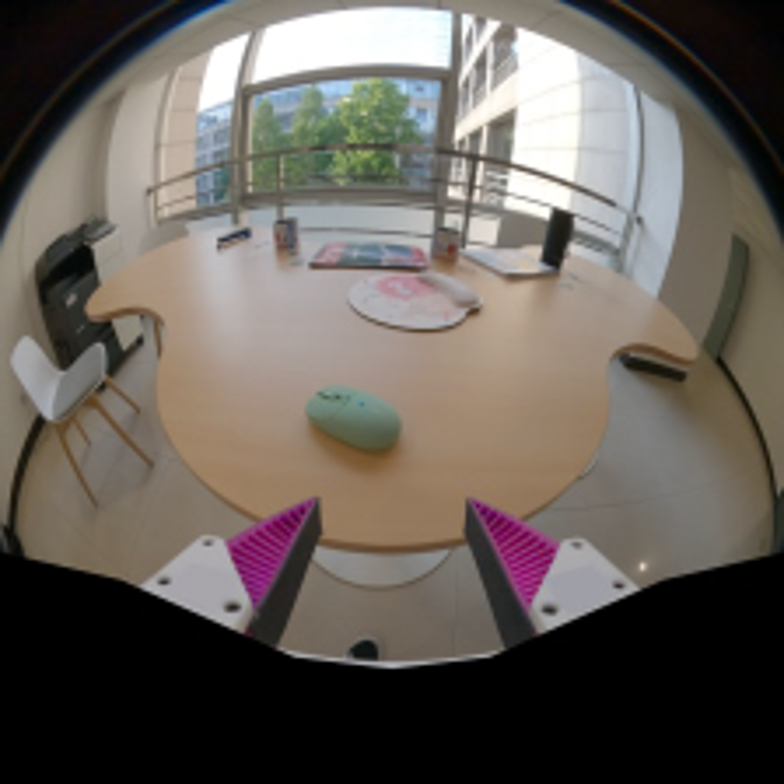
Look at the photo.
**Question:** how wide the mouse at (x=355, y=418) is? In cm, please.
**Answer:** 5.3 centimetres

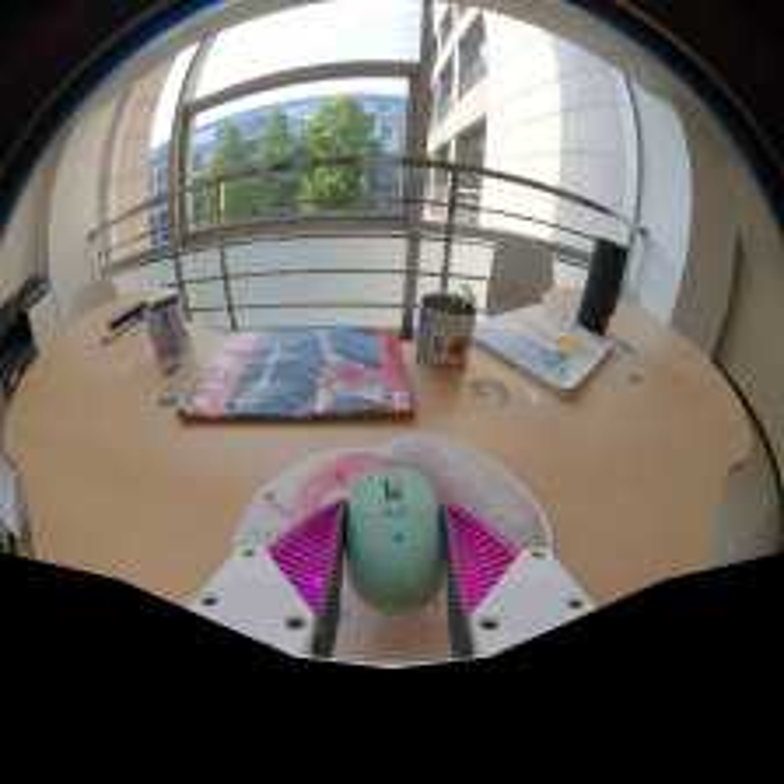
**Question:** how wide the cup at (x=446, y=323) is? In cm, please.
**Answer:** 6.5 centimetres

